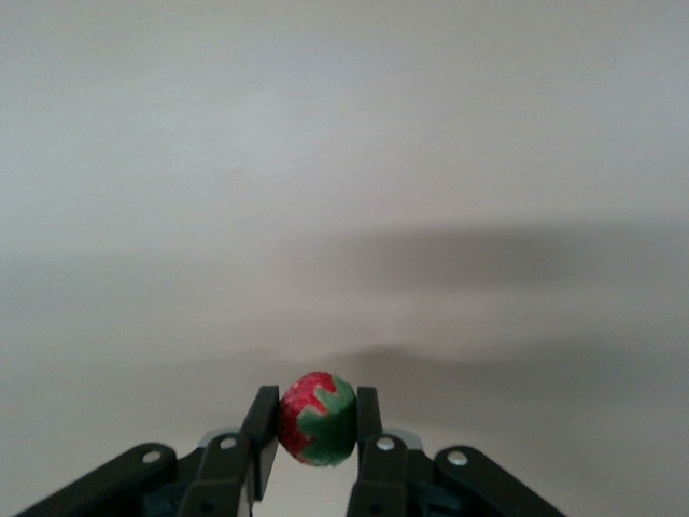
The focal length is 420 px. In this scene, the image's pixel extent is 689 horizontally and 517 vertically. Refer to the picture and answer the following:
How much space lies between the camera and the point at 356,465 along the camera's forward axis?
219 mm

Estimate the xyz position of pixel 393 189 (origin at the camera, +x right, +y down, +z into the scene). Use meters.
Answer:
(0.021, -0.033, 0.192)

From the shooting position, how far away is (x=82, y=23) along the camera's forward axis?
0.633 feet

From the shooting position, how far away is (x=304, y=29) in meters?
0.18

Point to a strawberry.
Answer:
[315, 419]

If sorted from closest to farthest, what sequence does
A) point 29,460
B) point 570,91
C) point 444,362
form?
point 570,91 < point 444,362 < point 29,460

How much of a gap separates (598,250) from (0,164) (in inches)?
11.56

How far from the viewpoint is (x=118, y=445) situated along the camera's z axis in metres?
0.23

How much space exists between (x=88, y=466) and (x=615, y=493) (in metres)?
0.28

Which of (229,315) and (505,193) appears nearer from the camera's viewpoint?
(505,193)

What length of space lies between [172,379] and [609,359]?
0.720 feet

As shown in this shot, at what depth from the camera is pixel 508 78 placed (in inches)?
7.02

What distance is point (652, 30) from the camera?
0.556ft

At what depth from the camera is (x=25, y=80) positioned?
20.1 cm

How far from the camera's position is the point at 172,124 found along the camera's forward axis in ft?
0.65

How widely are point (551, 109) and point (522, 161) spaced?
0.96 inches

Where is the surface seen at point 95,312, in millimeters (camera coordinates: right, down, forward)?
(-134, 28, 219)

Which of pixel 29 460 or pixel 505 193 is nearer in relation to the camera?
pixel 505 193
